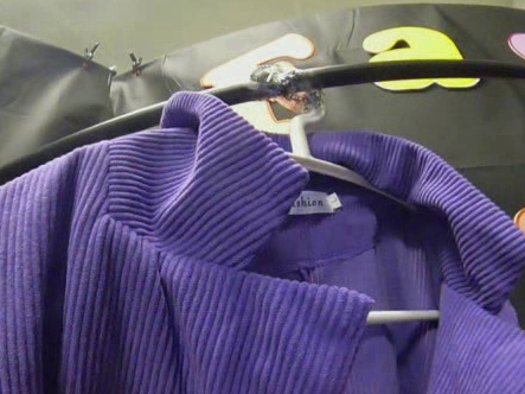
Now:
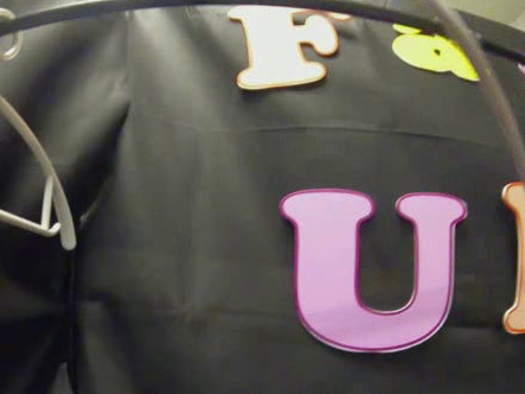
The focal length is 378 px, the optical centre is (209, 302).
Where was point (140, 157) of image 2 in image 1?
hidden
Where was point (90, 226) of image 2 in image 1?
hidden
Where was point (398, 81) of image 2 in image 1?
[377, 113]
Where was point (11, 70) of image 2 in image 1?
out of view
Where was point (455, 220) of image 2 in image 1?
hidden
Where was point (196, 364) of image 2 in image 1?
out of view
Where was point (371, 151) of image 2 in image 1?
hidden
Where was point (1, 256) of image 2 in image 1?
hidden
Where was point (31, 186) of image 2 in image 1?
hidden
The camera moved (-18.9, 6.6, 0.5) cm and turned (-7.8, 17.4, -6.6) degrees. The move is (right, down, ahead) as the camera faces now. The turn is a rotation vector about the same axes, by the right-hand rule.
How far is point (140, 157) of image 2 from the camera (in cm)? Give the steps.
In image 1: hidden, so can't triangulate
Depth ≈ 58.3 cm
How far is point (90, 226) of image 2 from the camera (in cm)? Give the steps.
In image 1: hidden, so can't triangulate
Depth ≈ 58.2 cm
